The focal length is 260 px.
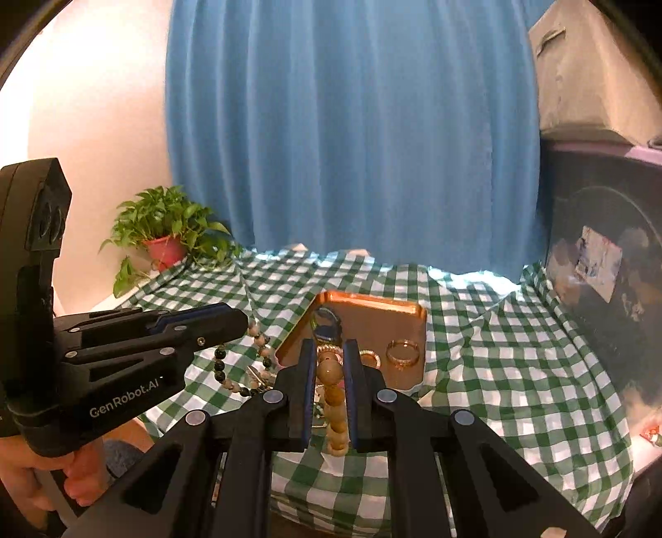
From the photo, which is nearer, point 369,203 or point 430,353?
point 430,353

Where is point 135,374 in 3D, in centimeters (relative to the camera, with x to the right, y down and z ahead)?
(-7.0, 3.3, 6.7)

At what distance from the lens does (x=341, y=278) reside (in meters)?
0.68

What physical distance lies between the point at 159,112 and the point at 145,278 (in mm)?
660

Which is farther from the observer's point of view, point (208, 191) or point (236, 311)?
point (208, 191)

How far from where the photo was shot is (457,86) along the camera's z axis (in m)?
0.41

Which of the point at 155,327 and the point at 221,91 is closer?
the point at 155,327

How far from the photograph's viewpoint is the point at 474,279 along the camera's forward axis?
653 mm

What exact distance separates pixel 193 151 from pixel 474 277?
101.2cm

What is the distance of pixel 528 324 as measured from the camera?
0.45 metres

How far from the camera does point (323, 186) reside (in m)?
0.69

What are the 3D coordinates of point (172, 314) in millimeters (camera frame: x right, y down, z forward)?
(-96, 20, 132)

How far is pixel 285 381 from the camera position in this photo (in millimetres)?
85

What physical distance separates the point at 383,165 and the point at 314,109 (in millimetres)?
251

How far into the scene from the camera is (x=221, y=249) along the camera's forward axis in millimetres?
797

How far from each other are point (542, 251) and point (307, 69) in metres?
0.86

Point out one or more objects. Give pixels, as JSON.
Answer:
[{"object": "wooden bead bracelet", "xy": [334, 397]}]

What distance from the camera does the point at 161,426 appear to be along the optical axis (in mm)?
279
